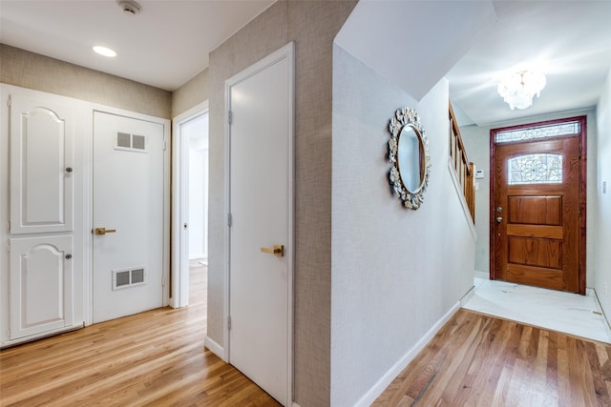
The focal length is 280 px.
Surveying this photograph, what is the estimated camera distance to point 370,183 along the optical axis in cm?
164

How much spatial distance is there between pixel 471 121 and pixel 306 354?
4395 mm

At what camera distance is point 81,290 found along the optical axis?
257 cm

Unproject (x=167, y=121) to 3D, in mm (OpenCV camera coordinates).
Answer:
(-1548, -921, 3107)

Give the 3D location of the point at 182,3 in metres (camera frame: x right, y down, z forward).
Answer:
(-0.77, -1.26, 1.74)

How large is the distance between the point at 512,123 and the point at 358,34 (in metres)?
4.01

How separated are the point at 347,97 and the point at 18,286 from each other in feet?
9.71

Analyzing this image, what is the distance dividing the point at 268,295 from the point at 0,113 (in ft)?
8.41

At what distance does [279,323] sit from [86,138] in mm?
2492

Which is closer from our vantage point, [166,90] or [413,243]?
[413,243]

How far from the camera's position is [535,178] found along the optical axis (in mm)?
4078

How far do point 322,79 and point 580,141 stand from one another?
4.30 m

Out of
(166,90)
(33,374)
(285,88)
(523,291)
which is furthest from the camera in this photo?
(523,291)

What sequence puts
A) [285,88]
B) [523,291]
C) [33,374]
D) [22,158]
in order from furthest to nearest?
[523,291], [22,158], [33,374], [285,88]

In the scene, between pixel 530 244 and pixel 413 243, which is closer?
pixel 413 243

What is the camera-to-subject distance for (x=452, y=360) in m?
2.09

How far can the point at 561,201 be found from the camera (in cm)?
387

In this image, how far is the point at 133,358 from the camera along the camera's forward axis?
2098 millimetres

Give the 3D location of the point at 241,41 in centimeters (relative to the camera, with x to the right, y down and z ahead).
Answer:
(-46, -116, 198)

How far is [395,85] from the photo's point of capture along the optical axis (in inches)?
74.0

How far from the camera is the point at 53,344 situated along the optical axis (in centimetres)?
231

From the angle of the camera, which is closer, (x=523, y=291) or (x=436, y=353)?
(x=436, y=353)

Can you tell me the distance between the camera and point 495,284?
4164 mm
